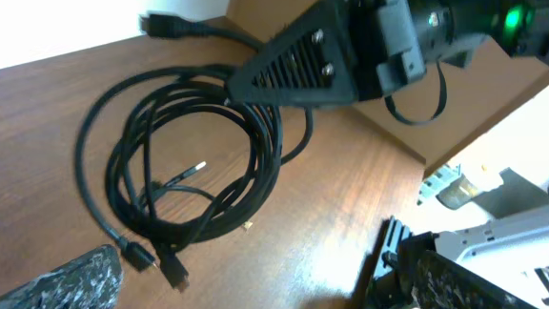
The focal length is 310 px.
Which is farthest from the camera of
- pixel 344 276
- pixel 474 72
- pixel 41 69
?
pixel 474 72

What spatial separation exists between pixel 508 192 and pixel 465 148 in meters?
2.103

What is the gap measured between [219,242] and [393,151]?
616mm

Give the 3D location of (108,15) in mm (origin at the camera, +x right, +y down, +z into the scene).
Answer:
(-362, -302, 670)

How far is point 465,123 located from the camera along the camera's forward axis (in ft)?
2.789

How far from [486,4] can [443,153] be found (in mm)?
788

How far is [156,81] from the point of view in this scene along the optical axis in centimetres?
69.4

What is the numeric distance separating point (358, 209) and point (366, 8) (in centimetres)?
55.2

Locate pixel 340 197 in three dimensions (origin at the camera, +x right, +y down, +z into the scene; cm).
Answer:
(14.5, 9.5, 68.0)

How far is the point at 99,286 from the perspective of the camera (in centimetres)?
8.3

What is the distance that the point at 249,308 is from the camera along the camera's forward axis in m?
0.444

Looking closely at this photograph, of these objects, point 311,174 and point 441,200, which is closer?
point 311,174

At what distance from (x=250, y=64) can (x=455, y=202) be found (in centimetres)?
268.3

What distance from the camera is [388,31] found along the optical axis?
172mm

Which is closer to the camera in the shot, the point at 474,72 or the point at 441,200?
the point at 474,72

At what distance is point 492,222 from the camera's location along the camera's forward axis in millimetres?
398

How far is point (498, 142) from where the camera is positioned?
2384 millimetres

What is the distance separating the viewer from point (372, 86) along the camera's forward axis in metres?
0.182

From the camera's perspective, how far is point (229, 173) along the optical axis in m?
0.597

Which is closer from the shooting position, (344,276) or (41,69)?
(344,276)

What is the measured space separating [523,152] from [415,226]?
2261mm

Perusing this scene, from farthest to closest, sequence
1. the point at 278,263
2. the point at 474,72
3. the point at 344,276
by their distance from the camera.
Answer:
1. the point at 474,72
2. the point at 344,276
3. the point at 278,263

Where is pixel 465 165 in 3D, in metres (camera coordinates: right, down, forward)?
(1.446, 0.084, 2.325)
